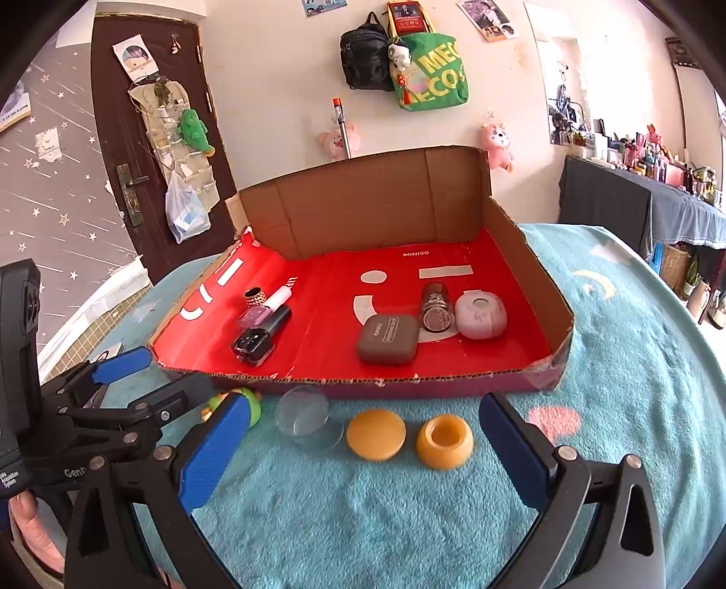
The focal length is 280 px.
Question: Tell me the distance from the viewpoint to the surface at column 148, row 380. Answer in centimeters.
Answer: 26.7 cm

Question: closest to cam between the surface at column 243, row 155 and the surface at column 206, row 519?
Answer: the surface at column 206, row 519

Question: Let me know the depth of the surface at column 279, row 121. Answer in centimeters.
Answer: 112.6 cm

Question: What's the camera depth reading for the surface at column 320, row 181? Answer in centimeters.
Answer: 34.7 cm

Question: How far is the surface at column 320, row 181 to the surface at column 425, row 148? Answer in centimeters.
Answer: 14.8 cm

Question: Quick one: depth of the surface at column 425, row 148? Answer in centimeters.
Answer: 29.5 cm

